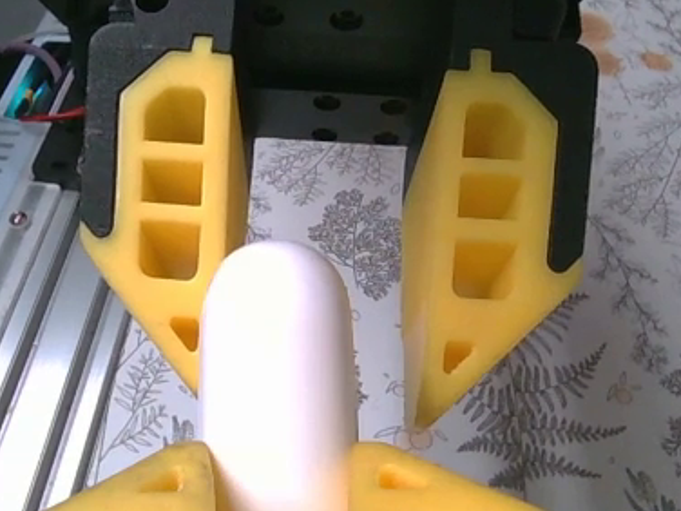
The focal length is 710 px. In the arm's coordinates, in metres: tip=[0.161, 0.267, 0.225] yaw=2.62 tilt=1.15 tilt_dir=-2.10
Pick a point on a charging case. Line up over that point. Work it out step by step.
Charging case: at (274, 359)
Going straight down, the gripper lands at: (278, 482)
Offset right in the picture ≈ -0.001 m
Offset up in the picture ≈ 0.011 m
Picture right, in the arm's axes = (cos(yaw), sin(yaw)) = (cos(2.62), sin(2.62)) = (-0.867, 0.498)
Picture up, in the arm's axes = (-sin(yaw), cos(yaw)) = (-0.498, -0.867)
Move = offset right × picture right + offset up × picture up = -0.001 × (-0.867, 0.498) + 0.011 × (-0.498, -0.867) = (-0.005, -0.010) m
Goal = tip + move = (0.161, 0.267) + (-0.005, -0.010) = (0.156, 0.257) m
Distance to move = √((-0.005)² + (-0.010)²) = 0.011 m
Lined up already (within 0.02 m)? 0.011 < 0.02, so yes
